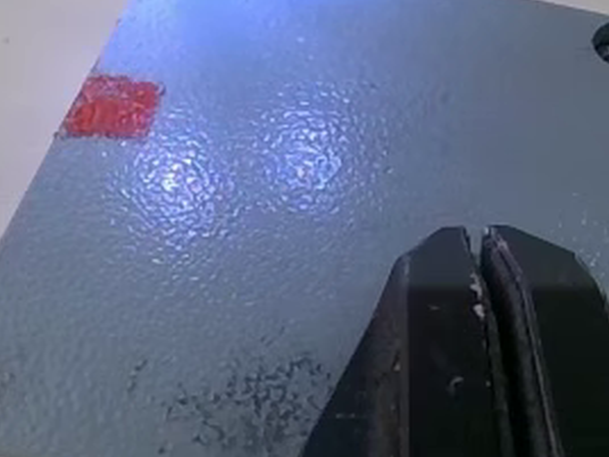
At what distance from the camera does the lid at x=326, y=214 appear (millimetres)? -> It's about 109 millimetres away.
Estimate the distance from the camera to pixel x=512, y=114. Measure in millimetres. -> I'd estimate 114 millimetres.
Check if pixel x=369, y=123 is closer to camera than pixel x=580, y=424. Yes or no? -> No
camera to pixel x=201, y=169 distance pls
Measure in millimetres. -> 115 millimetres, roughly.
How far away from the viewer does pixel x=437, y=385 sit (millimetres)? -> Around 68 millimetres.
